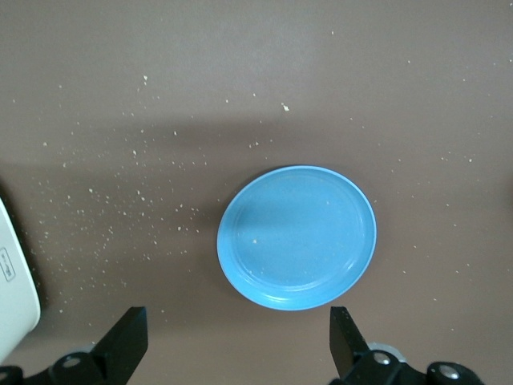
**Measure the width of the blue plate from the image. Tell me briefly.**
Width-wise, the blue plate comes in at 19.8 cm.

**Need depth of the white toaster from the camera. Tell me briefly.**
In camera coordinates, the white toaster has a depth of 34.0 cm.

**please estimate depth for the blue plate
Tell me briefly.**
The range from the camera to the blue plate is 40.0 cm.

